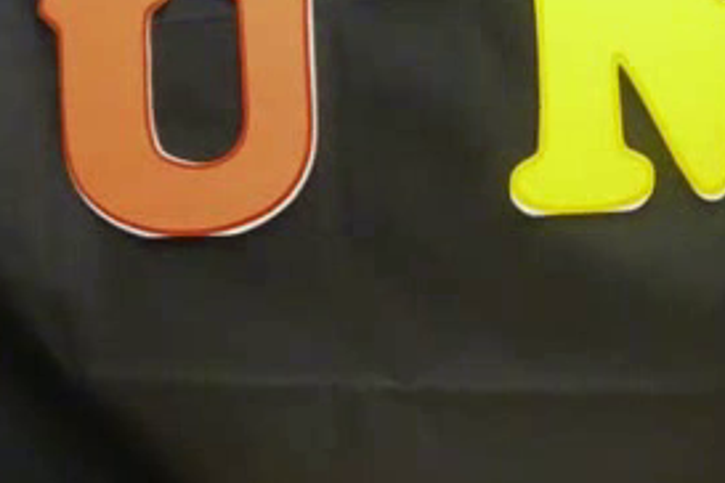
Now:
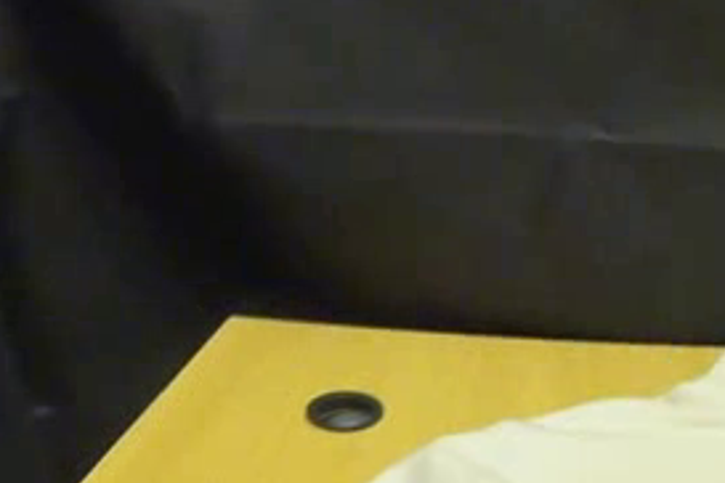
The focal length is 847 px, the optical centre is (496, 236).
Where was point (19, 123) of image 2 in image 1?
out of view
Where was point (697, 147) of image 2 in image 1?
[469, 385]
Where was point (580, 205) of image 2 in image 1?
[379, 437]
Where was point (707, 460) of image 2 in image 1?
out of view
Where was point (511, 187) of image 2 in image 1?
[320, 423]
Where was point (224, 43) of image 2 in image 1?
[87, 308]
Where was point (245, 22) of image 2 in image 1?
[99, 291]
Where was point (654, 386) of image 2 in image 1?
out of view
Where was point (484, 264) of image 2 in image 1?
out of view
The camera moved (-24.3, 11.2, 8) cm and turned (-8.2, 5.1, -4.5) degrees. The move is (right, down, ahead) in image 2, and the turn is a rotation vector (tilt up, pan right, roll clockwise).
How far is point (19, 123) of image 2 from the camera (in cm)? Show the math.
Match in image 1: out of view, so can't triangulate
Estimated depth ≈ 65.8 cm
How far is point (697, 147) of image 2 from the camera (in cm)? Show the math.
Match in image 1: (469, 385)
Lens distortion: too large to triangulate
Estimated depth ≈ 62.4 cm
